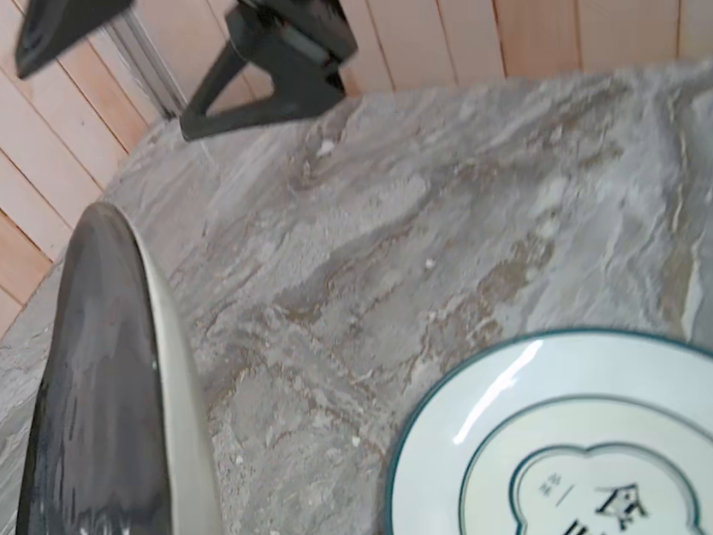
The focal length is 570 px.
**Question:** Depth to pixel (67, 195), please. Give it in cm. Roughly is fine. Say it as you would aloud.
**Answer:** sixty-seven centimetres

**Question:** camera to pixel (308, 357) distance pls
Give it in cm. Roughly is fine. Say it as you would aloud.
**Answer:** forty-four centimetres

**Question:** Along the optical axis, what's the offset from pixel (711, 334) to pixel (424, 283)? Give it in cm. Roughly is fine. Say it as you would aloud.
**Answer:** eight centimetres

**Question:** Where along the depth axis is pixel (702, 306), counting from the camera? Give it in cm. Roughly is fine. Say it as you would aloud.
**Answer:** thirty-eight centimetres

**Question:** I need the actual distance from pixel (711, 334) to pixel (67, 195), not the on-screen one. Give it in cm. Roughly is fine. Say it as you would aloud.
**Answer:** sixty-four centimetres

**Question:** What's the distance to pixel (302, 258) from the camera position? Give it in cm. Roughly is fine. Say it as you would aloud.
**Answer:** fifty centimetres

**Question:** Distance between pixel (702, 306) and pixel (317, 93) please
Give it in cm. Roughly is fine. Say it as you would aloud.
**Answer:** twenty-six centimetres

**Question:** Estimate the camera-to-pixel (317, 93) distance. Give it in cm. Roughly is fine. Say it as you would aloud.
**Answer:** twenty-five centimetres

